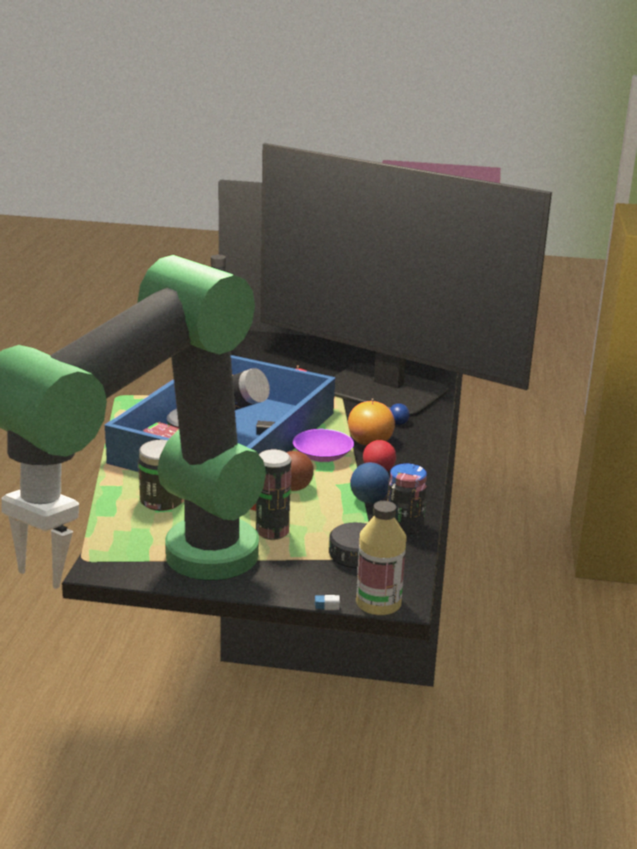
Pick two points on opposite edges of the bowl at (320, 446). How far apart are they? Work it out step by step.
Actual span: about 10.2 cm
Endpoints: (294, 446), (352, 446)
Span in the image = 352 - 294 = 58 px
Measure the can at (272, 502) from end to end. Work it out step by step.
Actual span: about 13.9 cm
Endpoints: (272, 539), (274, 450)
Span in the image = sqrt((274 - 272)^2 + (539 - 450)^2) = 89 px
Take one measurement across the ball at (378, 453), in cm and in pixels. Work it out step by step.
Actual span: about 5.5 cm
Endpoints: (365, 448), (395, 460)
Span in the image = sqrt((395 - 365)^2 + (460 - 448)^2) = 32 px
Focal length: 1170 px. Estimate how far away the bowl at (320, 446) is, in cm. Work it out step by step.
Distance = focal length * actual span / span in the image = 1170 * 10.2 / 58 = 205.8 cm
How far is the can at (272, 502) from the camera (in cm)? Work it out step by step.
Distance = focal length * actual span / span in the image = 1170 * 13.9 / 89 = 182.7 cm
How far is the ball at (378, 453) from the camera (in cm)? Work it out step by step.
Distance = focal length * actual span / span in the image = 1170 * 5.5 / 32 = 201.1 cm
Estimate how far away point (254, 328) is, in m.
2.623
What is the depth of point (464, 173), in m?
5.317
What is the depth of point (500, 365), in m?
2.179
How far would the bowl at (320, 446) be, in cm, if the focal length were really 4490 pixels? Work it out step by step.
Distance = focal length * actual span / span in the image = 4490 * 10.2 / 58 = 789.6 cm
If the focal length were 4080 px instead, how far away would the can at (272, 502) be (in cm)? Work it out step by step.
Distance = focal length * actual span / span in the image = 4080 * 13.9 / 89 = 637.2 cm
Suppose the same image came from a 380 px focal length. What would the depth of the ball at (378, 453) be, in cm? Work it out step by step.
Distance = focal length * actual span / span in the image = 380 * 5.5 / 32 = 65.3 cm
